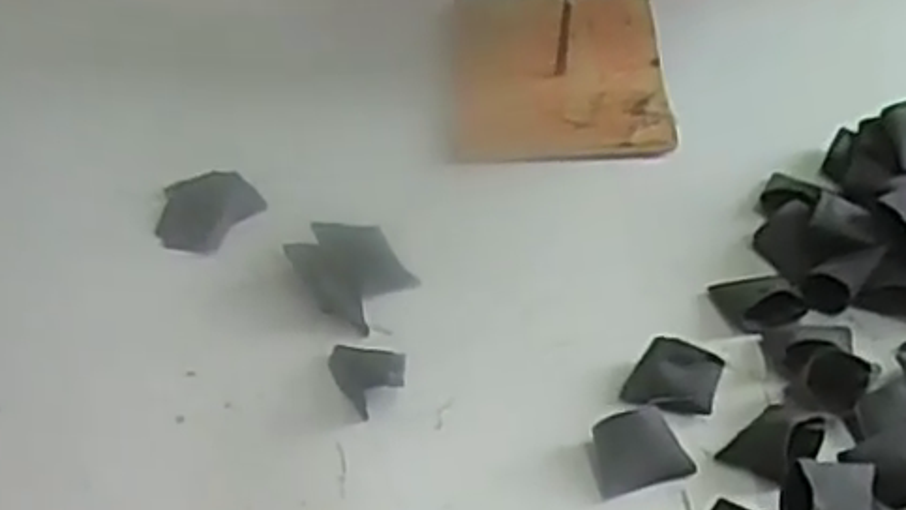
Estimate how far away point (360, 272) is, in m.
0.606
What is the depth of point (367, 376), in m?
0.556
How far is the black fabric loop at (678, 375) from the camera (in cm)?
55.2
